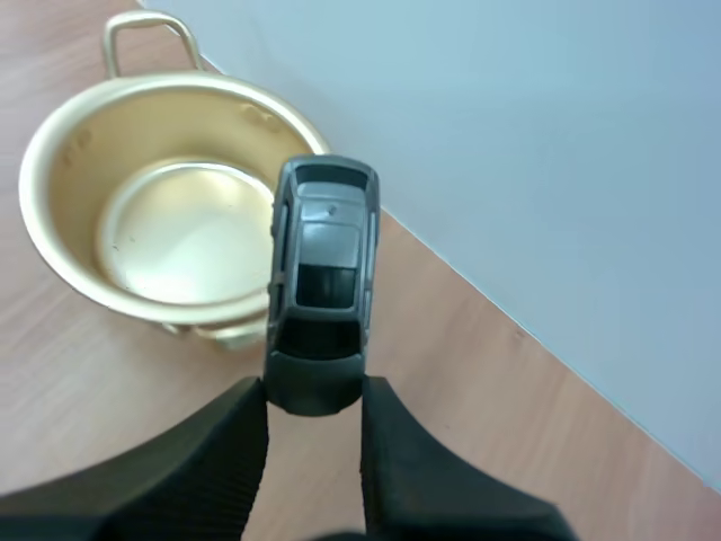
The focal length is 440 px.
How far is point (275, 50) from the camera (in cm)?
30.8
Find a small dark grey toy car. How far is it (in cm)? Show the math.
Location: (320, 283)
Opposite edges: (315, 414), (329, 155)
Span in the image = √((329 - 315)² + (414 - 155)²) = 259 px
True span ≈ 6.6 cm
Depth = focal length · true span / span in the image = 440 · 6.6 / 259 = 11.2 cm
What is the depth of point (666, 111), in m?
0.183
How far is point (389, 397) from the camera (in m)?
0.102
